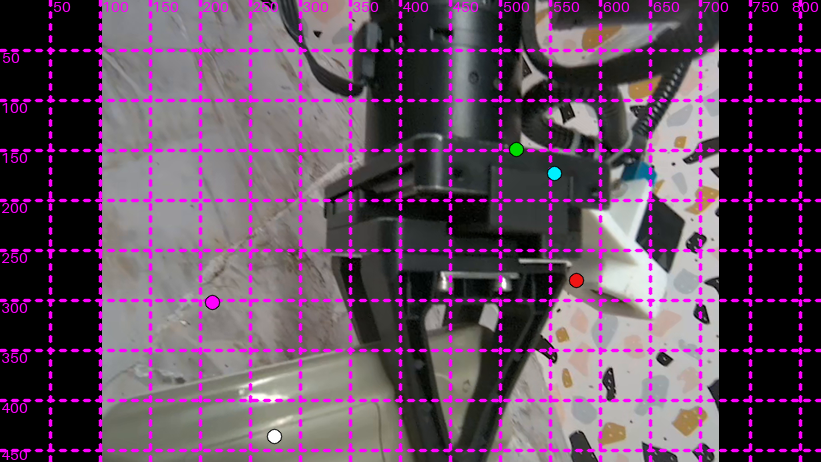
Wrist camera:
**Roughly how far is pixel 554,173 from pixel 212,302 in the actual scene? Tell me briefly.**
approx 0.241 meters

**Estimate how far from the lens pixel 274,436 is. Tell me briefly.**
Estimated at 0.128 meters.

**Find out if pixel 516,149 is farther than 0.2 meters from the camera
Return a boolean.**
false

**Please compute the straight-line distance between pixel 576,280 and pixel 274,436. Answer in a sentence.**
It's about 0.126 meters.

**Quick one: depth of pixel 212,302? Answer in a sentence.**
It's about 0.288 meters away.

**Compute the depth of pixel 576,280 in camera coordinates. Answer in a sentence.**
It's 0.184 meters away.

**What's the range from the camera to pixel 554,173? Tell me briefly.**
Close to 0.123 meters.

